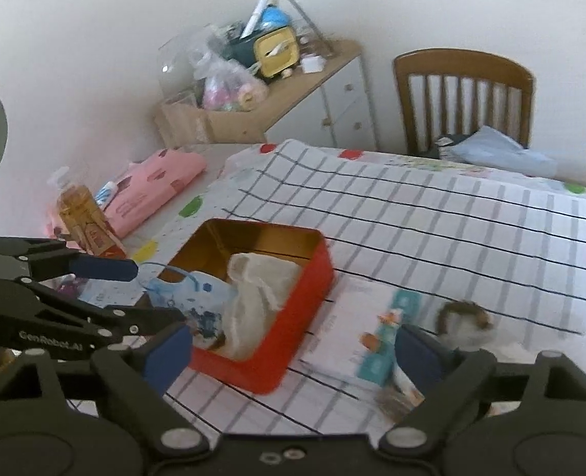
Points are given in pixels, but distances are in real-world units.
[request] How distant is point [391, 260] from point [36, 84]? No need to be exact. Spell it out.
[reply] Eighty-one centimetres.
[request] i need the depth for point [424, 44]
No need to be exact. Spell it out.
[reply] One hundred three centimetres.
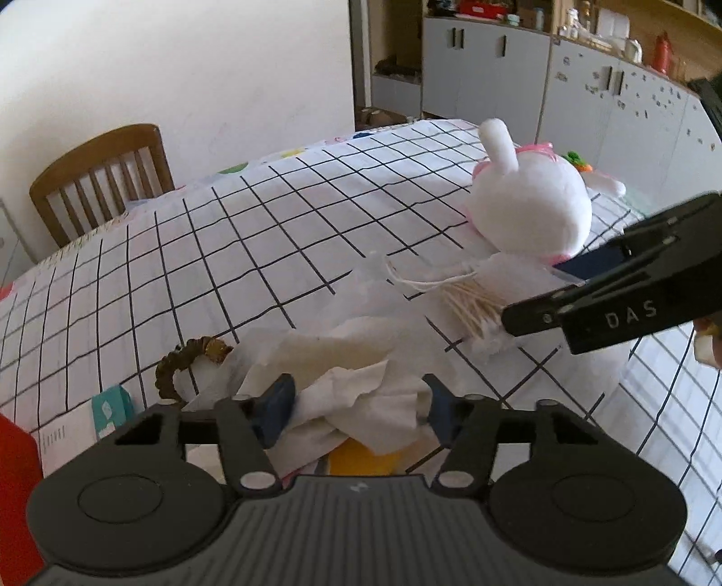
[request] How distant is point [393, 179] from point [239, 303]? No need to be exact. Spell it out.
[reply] Twenty-two centimetres.
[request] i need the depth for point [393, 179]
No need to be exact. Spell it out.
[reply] Thirty-six centimetres.
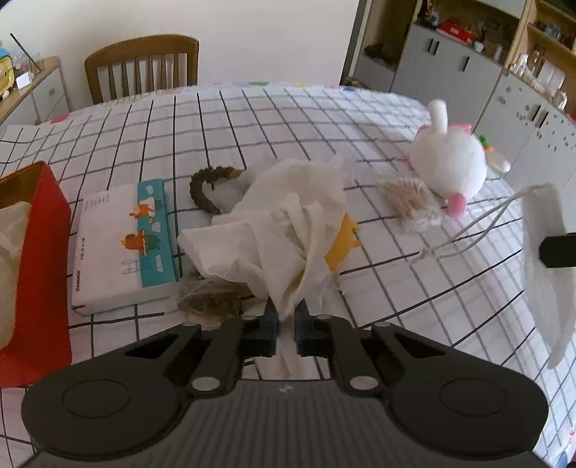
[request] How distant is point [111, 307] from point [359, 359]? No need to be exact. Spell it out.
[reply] Seventeen centimetres.
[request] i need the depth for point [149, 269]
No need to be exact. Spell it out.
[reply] Seventeen centimetres.
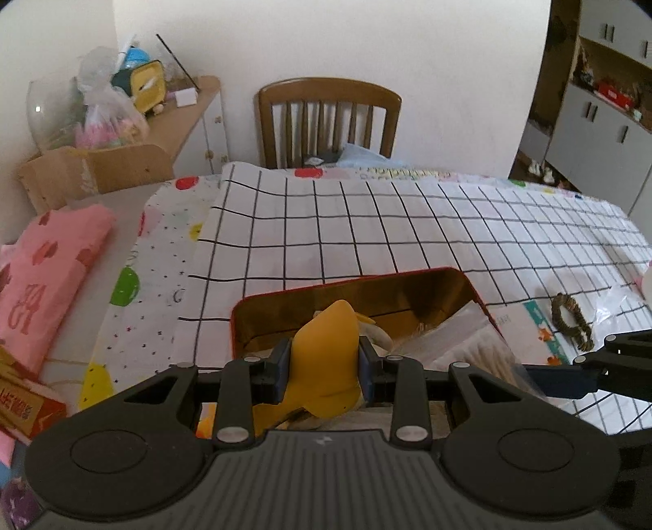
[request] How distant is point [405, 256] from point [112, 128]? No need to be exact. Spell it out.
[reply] Fifty-four centimetres.
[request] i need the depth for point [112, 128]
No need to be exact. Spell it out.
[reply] Forty-one centimetres.
